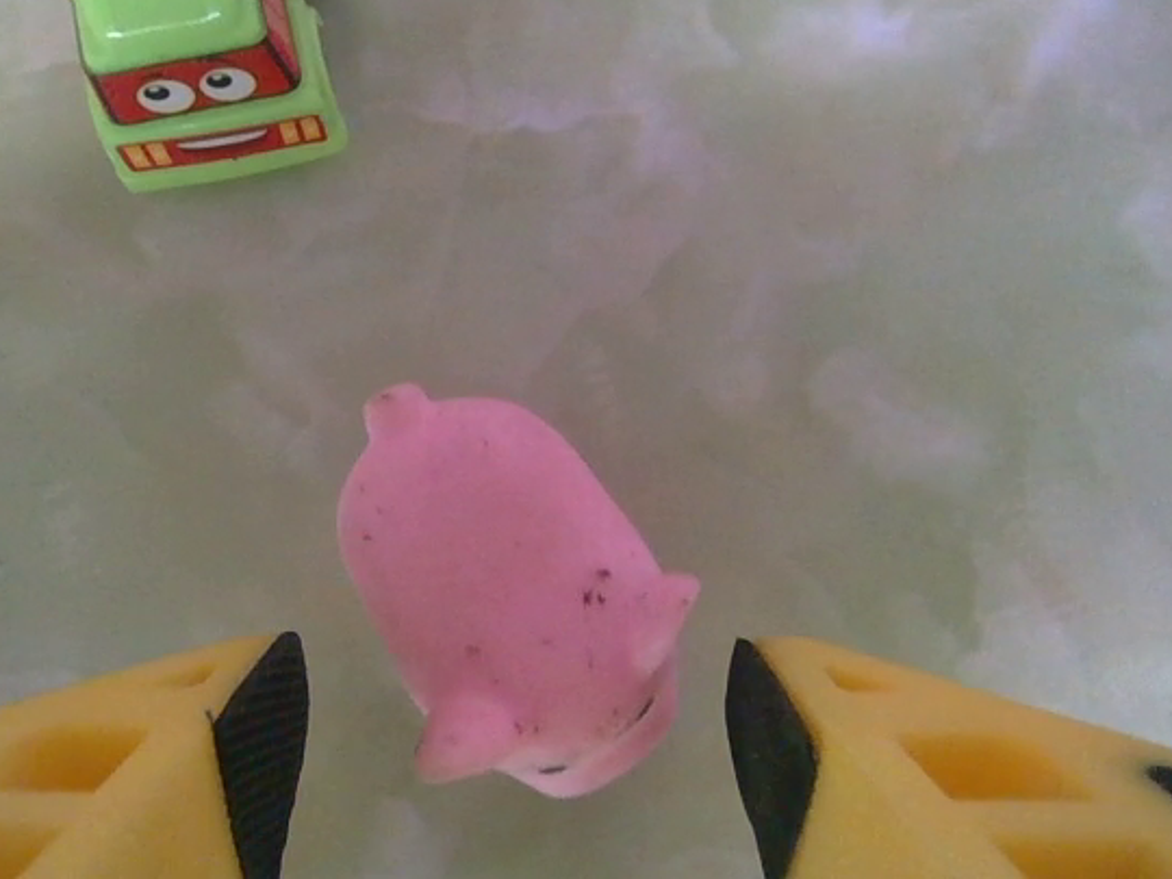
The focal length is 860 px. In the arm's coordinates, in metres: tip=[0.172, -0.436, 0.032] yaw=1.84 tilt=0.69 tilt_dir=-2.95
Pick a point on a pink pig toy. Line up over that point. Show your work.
Pink pig toy: at (506, 597)
Going straight down, the gripper lands at: (519, 624)
Gap right in the picture ≈ -0.001 m
Gap up in the picture ≈ 0.003 m
Picture right, in the arm's axes = (cos(yaw), sin(yaw)) = (cos(1.84), sin(1.84)) = (-0.266, 0.964)
Picture up, in the arm's axes = (-sin(yaw), cos(yaw)) = (-0.964, -0.266)
Move = gap right × picture right + gap up × picture up = -0.001 × (-0.266, 0.964) + 0.003 × (-0.964, -0.266) = (-0.003, -0.002) m
Target = tip + move = (0.172, -0.436) + (-0.003, -0.002) = (0.169, -0.438) m
Distance to move = √((-0.003)² + (-0.002)²) = 0.004 m
Already lined up (within 0.02 m)? 0.004 < 0.02, so yes
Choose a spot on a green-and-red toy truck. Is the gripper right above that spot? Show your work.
Green-and-red toy truck: at (196, 33)
Going straight down, the gripper lands at: (519, 624)
Gap right in the picture ≈ -0.036 m
Gap up in the picture ≈ 0.062 m
Picture right, in the arm's axes = (cos(yaw), sin(yaw)) = (cos(1.84), sin(1.84)) = (-0.266, 0.964)
Picture up, in the arm's axes = (-sin(yaw), cos(yaw)) = (-0.964, -0.266)
Move = gap right × picture right + gap up × picture up = -0.036 × (-0.266, 0.964) + 0.062 × (-0.964, -0.266) = (-0.050, -0.051) m
Target = tip + move = (0.172, -0.436) + (-0.050, -0.051) = (0.122, -0.487) m
Distance to move = √((-0.050)² + (-0.051)²) = 0.071 m
Lined up (within 0.02 m)? 0.071 ≥ 0.02, so no
